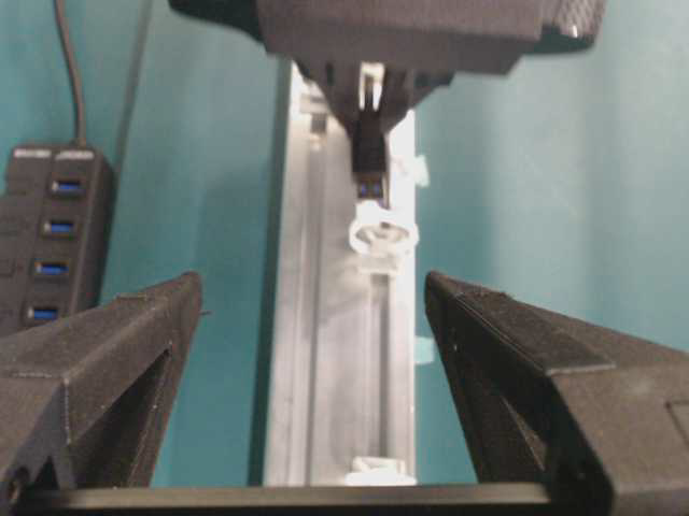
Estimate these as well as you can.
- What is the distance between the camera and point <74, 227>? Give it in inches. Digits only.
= 12.6
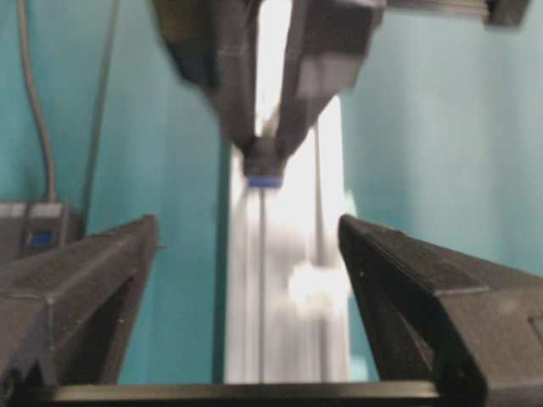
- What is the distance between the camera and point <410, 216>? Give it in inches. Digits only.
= 12.0
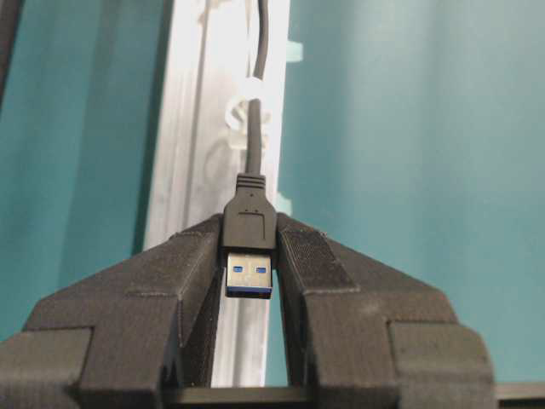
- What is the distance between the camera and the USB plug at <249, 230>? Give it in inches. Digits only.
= 6.0
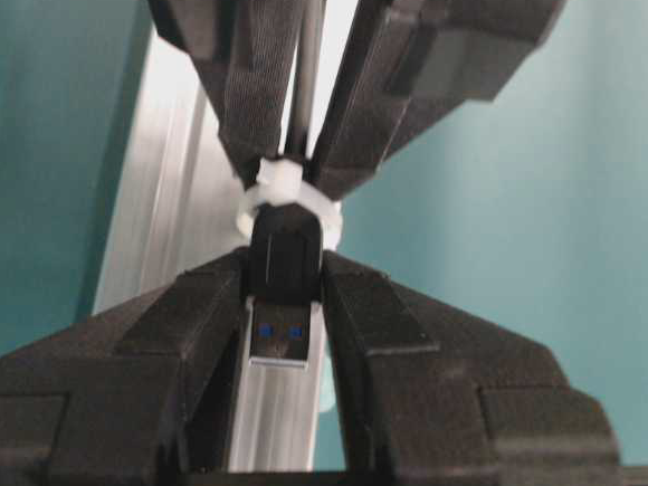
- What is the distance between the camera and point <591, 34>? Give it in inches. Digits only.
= 10.1
